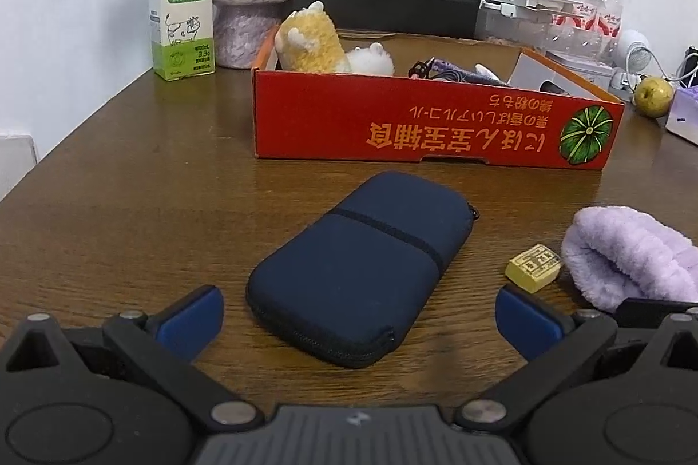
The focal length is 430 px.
<question>Reading across the image the way English is read, which one comes earlier, the green pumpkin near (586, 134) or the blue pouch near (344, 291)?</question>
<answer>the blue pouch</answer>
<question>In standard image coordinates, where y grows downward, which of the green pumpkin near (586, 134) or the blue pouch near (344, 291) has the smaller y value?</question>
<answer>the green pumpkin</answer>
<question>When passing the green pumpkin near (586, 134) over to the blue pouch near (344, 291), does the object travel leftward in the photo?</question>
<answer>yes</answer>
